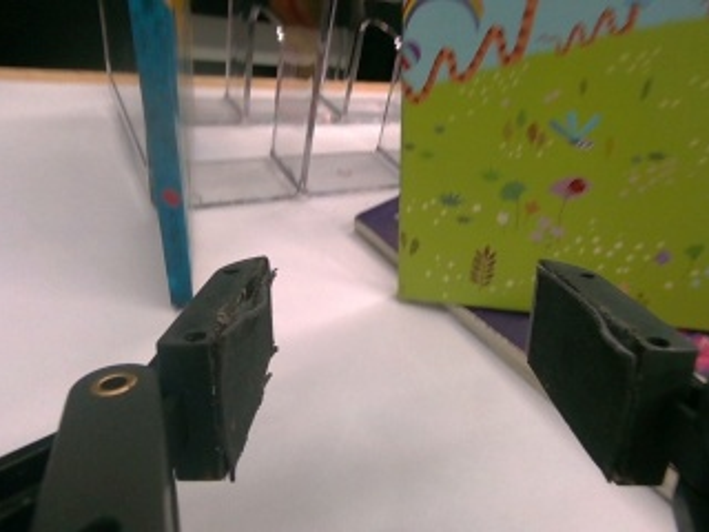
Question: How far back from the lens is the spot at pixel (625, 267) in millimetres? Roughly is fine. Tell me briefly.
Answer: The camera sees the spot at pixel (625, 267) at a depth of 196 mm.

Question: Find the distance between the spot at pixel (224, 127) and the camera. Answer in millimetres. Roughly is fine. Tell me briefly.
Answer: The camera sees the spot at pixel (224, 127) at a depth of 326 mm.

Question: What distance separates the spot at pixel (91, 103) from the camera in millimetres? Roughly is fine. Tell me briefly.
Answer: In this image, the depth of the spot at pixel (91, 103) is roughly 322 mm.

